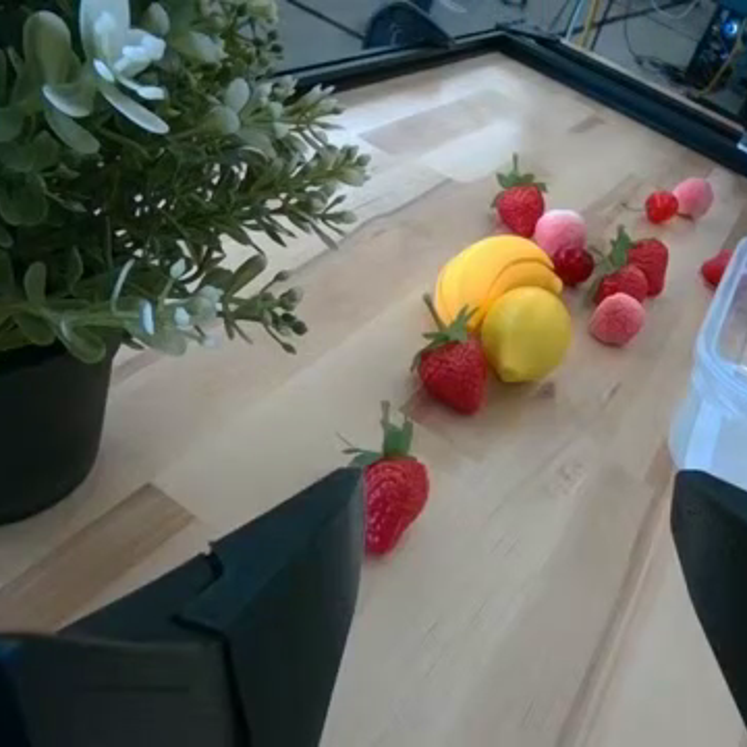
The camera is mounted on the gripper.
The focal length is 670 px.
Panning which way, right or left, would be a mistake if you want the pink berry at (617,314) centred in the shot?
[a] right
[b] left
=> b
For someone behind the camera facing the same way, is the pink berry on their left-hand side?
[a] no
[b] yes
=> a
